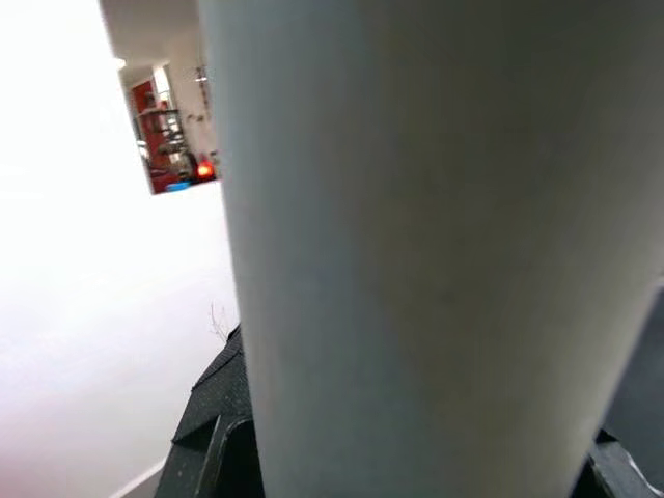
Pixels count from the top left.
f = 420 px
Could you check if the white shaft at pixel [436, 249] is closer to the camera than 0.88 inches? no
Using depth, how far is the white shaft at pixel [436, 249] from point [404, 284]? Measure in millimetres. about 5 millimetres
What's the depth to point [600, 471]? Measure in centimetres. about 6.0 centimetres
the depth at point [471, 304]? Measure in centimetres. about 4.9 centimetres
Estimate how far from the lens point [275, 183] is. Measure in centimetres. about 4.9 centimetres
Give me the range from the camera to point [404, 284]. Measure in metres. about 0.049 metres
